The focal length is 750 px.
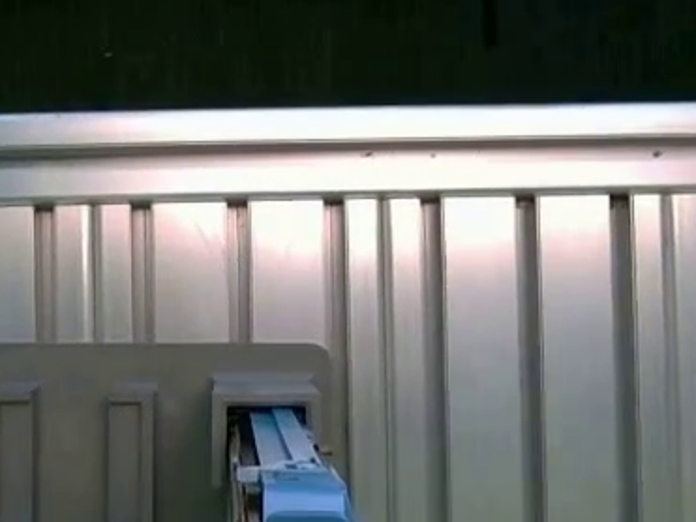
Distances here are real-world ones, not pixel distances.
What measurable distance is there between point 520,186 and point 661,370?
0.315 feet

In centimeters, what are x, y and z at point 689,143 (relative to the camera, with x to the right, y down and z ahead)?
(14.1, -4.9, 33.1)

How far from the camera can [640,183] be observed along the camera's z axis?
1.076ft

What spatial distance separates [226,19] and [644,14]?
0.645m

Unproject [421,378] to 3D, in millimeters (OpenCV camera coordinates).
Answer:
(29, 48, 311)

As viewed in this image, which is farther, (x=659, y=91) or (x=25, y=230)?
(x=659, y=91)

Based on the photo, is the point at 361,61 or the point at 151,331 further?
the point at 361,61

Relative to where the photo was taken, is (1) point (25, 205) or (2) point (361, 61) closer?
(1) point (25, 205)

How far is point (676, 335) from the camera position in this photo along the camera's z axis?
12.90 inches

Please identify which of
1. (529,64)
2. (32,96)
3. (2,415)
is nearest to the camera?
(2,415)

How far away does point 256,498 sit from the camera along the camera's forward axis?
0.162m

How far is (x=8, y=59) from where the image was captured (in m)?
1.053

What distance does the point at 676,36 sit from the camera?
4.029 feet

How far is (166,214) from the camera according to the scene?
0.297 m

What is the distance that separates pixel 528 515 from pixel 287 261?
14.4cm

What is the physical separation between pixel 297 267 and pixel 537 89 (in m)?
0.966

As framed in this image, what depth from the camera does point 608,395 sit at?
32.2 centimetres

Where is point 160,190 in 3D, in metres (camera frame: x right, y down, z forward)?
(-0.076, -0.029, 0.297)

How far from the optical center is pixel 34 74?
105.9 cm

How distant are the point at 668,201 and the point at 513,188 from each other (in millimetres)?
66

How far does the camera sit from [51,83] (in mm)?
1062

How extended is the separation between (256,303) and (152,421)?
63mm

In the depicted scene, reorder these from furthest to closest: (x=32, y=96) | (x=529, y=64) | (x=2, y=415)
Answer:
(x=529, y=64) > (x=32, y=96) > (x=2, y=415)
